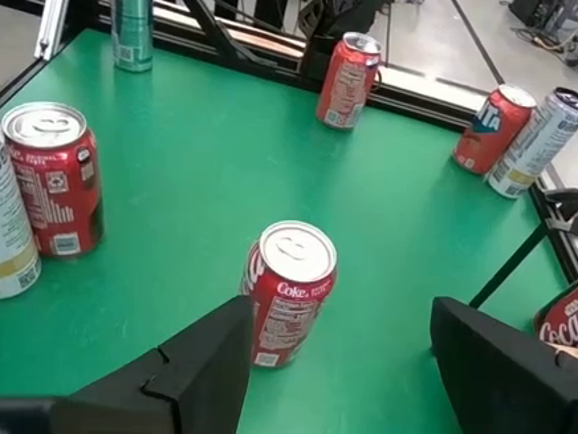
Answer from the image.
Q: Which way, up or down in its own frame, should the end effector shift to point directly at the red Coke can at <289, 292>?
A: down
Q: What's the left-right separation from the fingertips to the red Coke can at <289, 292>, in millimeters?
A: left by 21 millimeters
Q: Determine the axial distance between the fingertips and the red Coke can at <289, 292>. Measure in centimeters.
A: about 15.8 centimeters
